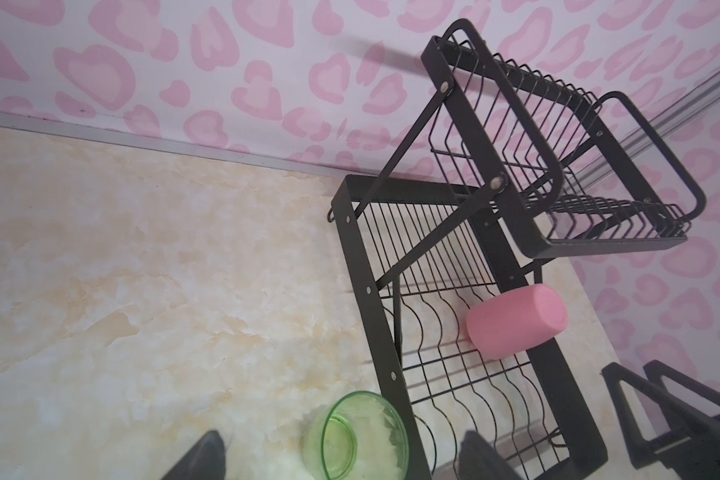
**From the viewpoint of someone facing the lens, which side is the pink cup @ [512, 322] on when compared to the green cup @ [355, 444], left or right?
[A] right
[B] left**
[B] left

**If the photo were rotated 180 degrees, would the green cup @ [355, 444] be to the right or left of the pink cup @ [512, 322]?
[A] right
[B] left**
[A] right

